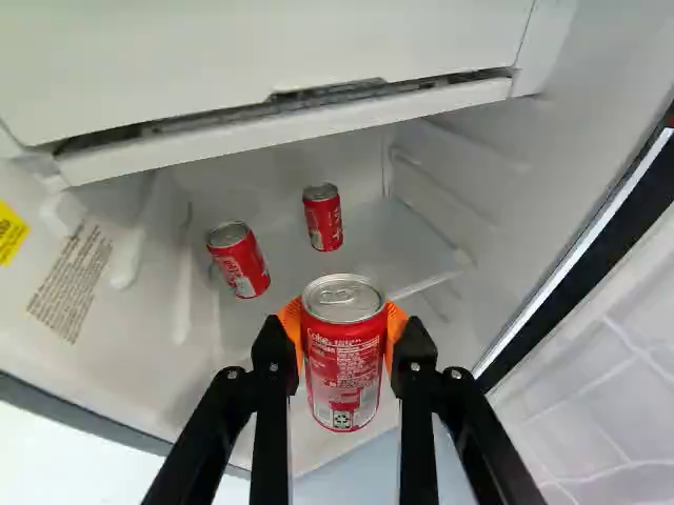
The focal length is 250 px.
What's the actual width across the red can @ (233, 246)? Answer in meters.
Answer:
~0.053 meters
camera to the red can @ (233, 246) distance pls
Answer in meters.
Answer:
~0.304 meters
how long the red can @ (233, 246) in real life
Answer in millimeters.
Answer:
~106 millimeters
